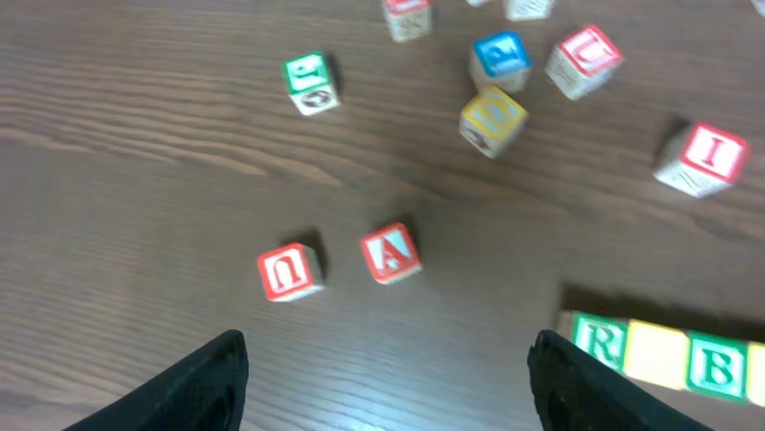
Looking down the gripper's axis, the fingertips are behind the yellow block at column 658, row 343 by 3.6 in.
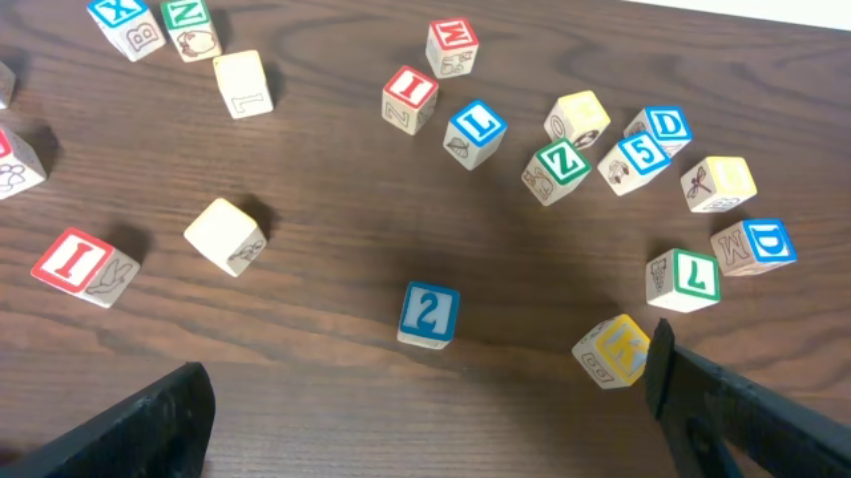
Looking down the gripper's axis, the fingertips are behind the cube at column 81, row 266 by 5.0 in.
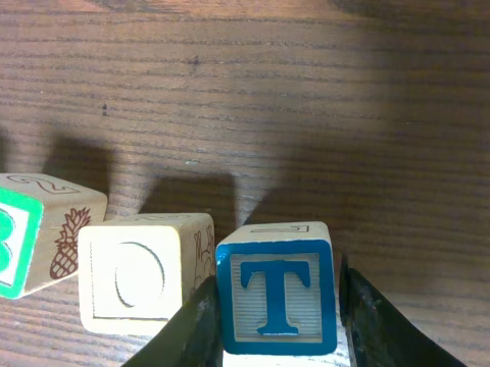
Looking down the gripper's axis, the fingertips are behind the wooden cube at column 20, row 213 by 0.3 in.
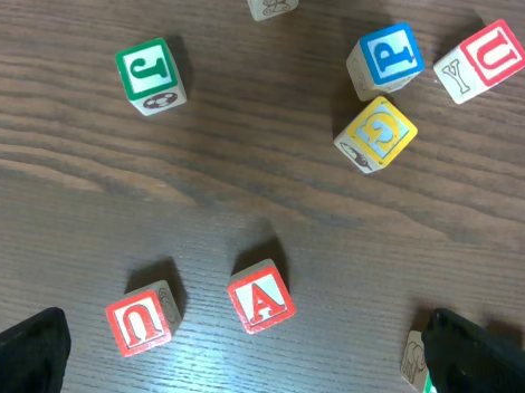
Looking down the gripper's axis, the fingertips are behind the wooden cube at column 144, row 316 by 3.1 in.
